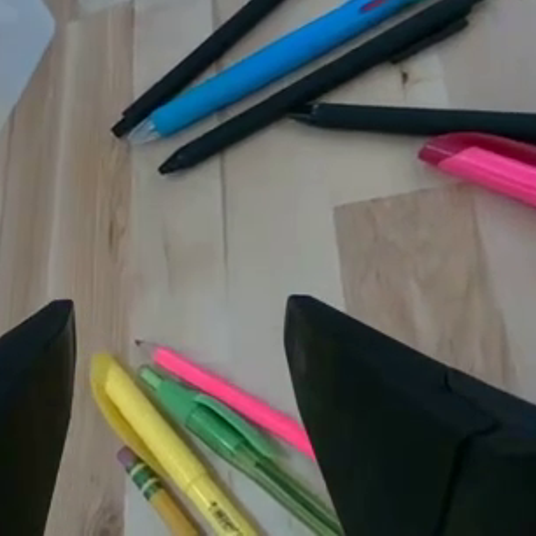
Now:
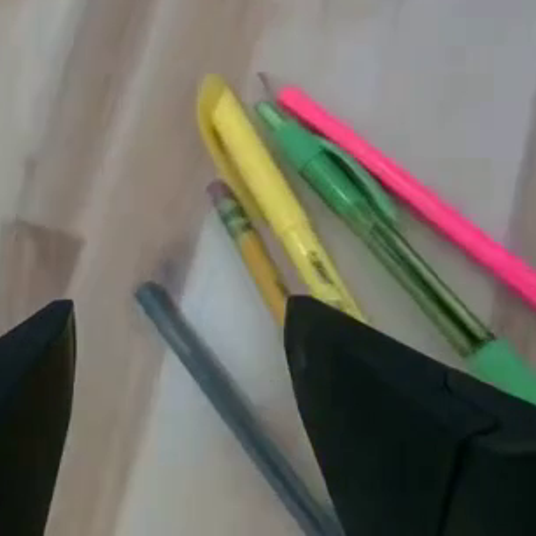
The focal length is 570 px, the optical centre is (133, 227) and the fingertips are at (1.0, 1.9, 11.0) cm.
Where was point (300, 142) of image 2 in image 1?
[179, 399]
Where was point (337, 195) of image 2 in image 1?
[219, 442]
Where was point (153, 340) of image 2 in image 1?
out of view
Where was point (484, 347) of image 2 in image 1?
out of view
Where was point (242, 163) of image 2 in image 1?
[139, 427]
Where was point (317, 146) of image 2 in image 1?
[192, 401]
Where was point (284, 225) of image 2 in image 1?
[186, 480]
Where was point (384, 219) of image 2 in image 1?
[261, 457]
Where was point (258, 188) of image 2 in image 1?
[157, 448]
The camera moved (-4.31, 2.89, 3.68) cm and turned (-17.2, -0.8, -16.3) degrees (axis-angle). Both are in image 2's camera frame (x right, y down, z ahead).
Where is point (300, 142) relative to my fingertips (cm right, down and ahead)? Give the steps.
Same point in image 1: (179, 399)
Lens distortion: small
With the camera's turn undone = (179, 399) rotated by (17.2, 0.8, 16.3) degrees = (160, 232)
Shift in x = 160 − 300 = -140 px
Pixels from centre = 160 − 133 = 27 px
Depth = (focal length × move right − pixels from centre × move ahead) ÷ shift = (570 × (-4.31) − 27 × 3.68) ÷ (-140) = (-2456.7 − 99.36) ÷ (-140) = -2556.06 ÷ (-140) = 18.3 cm
Right of the camera = (x − centre x) × depth ÷ focal length = (300 − 133) × 18.3 ÷ 570 = 5.4 cm
Down from the camera = (y − centre y) × depth ÷ focal length = (142 − 227) × 18.3 ÷ 570 = -2.7 cm
From the fingertips = (right, down, depth) − fingertips = (5.4, -2.7, 18.3) − (1.0, 1.9, 11.0) = (4.4, -4.6, 7.3) cm
Between the fingers? no
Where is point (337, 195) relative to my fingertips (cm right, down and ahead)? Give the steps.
Same point in image 1: (219, 442)
Lens distortion: small
With the camera's turn undone = (219, 442) rotated by (17.2, 0.8, 16.3) degrees = (185, 279)
Shift in x = 185 − 337 = -152 px
Pixels from centre = 185 − 133 = 52 px
Depth = (focal length × move right − pixels from centre × move ahead) ÷ shift = (570 × (-4.31) − 52 × 3.68) ÷ (-152) = (-2456.7 − 191.36) ÷ (-152) = -2648.06 ÷ (-152) = 17.4 cm
Right of the camera = (x − centre x) × depth ÷ focal length = (337 − 133) × 17.4 ÷ 570 = 6.2 cm
Down from the camera = (y − centre y) × depth ÷ focal length = (195 − 227) × 17.4 ÷ 570 = -1.0 cm
From the fingertips = (right, down, depth) − fingertips = (6.2, -1.0, 17.4) − (1.0, 1.9, 11.0) = (5.2, -2.9, 6.4) cm
Between the fingers? no
